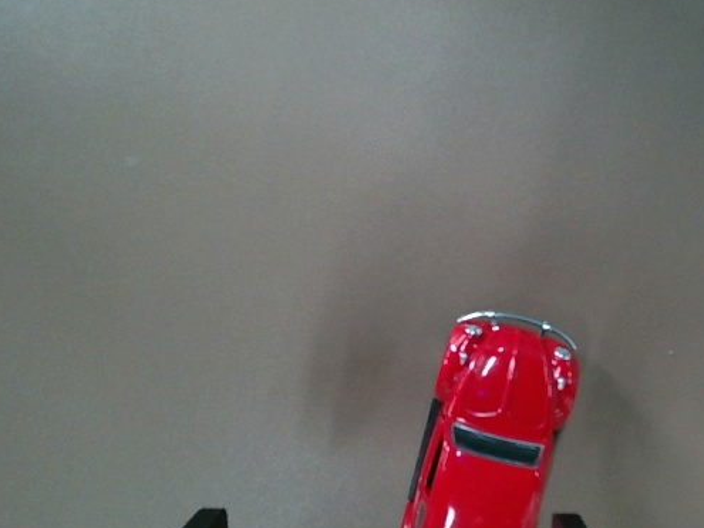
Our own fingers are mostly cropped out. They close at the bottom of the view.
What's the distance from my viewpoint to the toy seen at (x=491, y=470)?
approximately 16.0 cm

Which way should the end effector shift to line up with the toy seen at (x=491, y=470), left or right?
right

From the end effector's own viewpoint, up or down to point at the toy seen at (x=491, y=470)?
up

